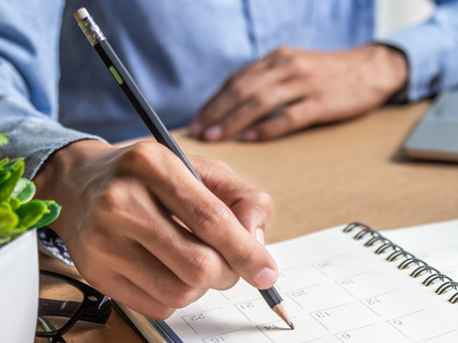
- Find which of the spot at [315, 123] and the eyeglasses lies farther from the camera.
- From the camera's viewpoint, the farther of the spot at [315, 123] and the eyeglasses is the spot at [315, 123].
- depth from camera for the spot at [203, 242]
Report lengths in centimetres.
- Measured from the camera, the spot at [203, 242] is 58 cm away.
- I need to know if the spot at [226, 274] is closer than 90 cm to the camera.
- Yes.
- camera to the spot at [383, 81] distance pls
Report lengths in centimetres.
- The spot at [383, 81] has a depth from the camera of 97 cm.
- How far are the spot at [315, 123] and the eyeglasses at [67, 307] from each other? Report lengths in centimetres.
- A string stretched from the spot at [315, 123] to the eyeglasses at [67, 307] would measure 35 cm.
